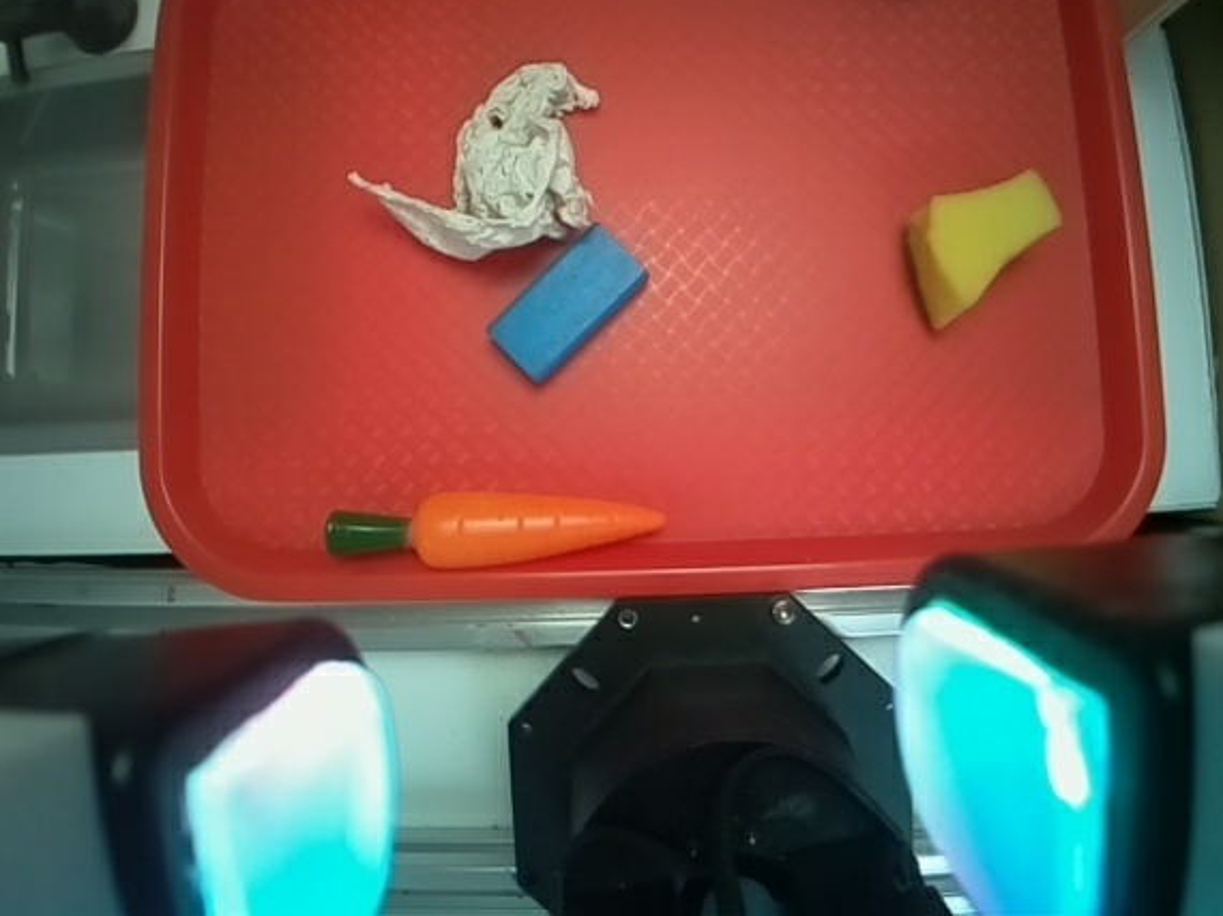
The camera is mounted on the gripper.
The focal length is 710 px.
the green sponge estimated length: 2.7 inches.
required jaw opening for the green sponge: 1.6 inches.
